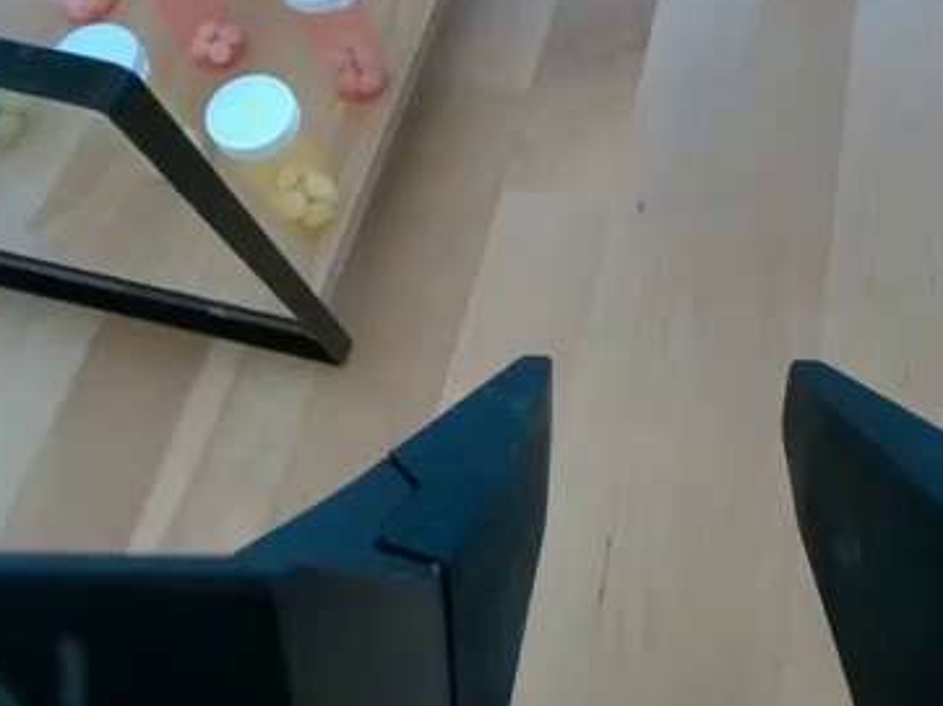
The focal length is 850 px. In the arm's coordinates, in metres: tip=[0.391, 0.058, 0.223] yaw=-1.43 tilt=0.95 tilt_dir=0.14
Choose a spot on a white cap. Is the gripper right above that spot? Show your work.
White cap: pixel (251, 110)
Spot straight below the gripper: (626, 667)
Gap right in the picture ≈ -0.115 m
Gap up in the picture ≈ 0.135 m
Picture right, in the arm's axes = (cos(yaw), sin(yaw)) = (cos(-1.43), sin(-1.43)) = (0.140, -0.990)
Picture up, in the arm's axes = (-sin(yaw), cos(yaw)) = (0.990, 0.140)
Move = gap right × picture right + gap up × picture up = -0.115 × (0.140, -0.990) + 0.135 × (0.990, 0.140) = (0.118, 0.133) m
Target = tip + move = (0.391, 0.058) + (0.118, 0.133) = (0.509, 0.191) m
Distance to move = √(0.118² + 0.133²) = 0.178 m
Lined up (within 0.02 m)? 0.178 ≥ 0.02, so no
